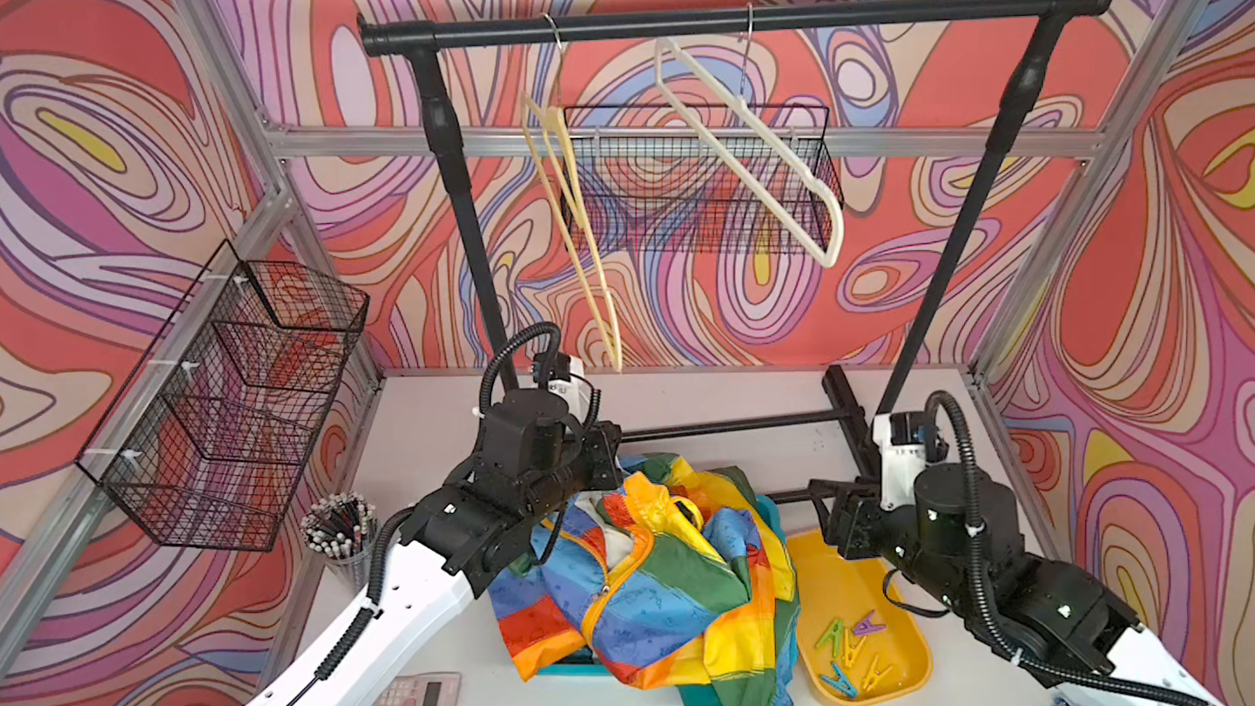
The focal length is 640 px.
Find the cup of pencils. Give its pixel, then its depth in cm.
(324, 523), 82.3 cm
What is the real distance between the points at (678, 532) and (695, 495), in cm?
17.8
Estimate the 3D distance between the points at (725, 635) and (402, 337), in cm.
83.6
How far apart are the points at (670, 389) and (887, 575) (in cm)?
66.2
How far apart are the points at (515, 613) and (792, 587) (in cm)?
34.5
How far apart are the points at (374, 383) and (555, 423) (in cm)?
84.6
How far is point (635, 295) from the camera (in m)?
1.14
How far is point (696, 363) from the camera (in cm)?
126.2
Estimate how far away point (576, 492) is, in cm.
61.6
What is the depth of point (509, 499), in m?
0.54
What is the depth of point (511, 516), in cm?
52.1
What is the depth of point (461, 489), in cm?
53.7
